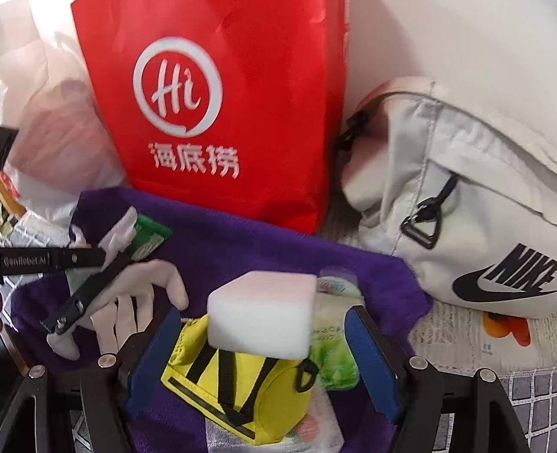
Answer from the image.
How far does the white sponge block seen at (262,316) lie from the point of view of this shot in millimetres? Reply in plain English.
The z-distance from the camera to the white sponge block seen at (262,316) is 112 mm.
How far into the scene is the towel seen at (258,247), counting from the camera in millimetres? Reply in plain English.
The range from the camera to the towel seen at (258,247) is 238 mm.
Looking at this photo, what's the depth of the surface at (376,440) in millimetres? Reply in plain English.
Looking through the camera, the surface at (376,440) is about 114 mm away.
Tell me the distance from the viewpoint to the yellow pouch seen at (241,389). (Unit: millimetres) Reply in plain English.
The yellow pouch seen at (241,389) appears at a camera distance of 142 mm.
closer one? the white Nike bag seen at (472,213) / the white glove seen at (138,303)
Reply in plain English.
Of the white Nike bag seen at (472,213) and the white glove seen at (138,303), the lower depth value goes to the white Nike bag.
